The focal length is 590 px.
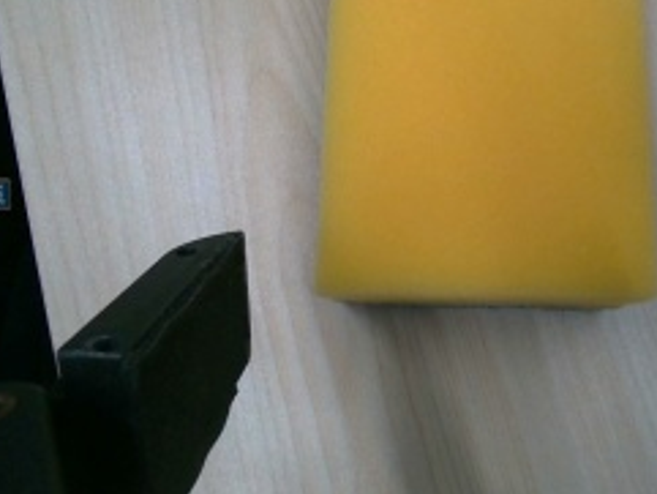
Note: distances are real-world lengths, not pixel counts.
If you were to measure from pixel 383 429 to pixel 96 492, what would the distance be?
86 mm

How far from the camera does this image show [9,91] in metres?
0.174

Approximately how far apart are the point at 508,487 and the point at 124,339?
4.22 inches

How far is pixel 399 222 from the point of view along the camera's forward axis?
119 millimetres

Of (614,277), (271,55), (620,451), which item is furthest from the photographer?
(271,55)

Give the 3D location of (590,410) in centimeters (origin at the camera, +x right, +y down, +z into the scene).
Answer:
(6.4, 4.0, 14.0)

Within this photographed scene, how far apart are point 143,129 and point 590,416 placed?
0.454ft

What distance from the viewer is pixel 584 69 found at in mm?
117

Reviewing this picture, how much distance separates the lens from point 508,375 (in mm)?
144

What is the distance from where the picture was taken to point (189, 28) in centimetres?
17.0

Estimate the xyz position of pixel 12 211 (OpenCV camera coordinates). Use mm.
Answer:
(-134, -16, 273)

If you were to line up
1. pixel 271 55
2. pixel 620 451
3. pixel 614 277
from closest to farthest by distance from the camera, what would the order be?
pixel 614 277 → pixel 620 451 → pixel 271 55

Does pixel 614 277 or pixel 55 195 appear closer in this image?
pixel 614 277

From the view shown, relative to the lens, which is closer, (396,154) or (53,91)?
(396,154)

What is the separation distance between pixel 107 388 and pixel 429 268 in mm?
66

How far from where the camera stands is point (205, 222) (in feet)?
0.528

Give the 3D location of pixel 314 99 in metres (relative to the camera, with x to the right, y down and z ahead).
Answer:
(-0.003, -0.040, 0.161)

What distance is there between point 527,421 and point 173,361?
0.099 m

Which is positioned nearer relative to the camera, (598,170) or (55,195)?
(598,170)

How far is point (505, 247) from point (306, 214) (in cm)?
5.9

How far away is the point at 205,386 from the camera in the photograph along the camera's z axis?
0.084 meters

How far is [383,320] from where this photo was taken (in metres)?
0.150

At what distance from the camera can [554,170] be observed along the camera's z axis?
0.115 m
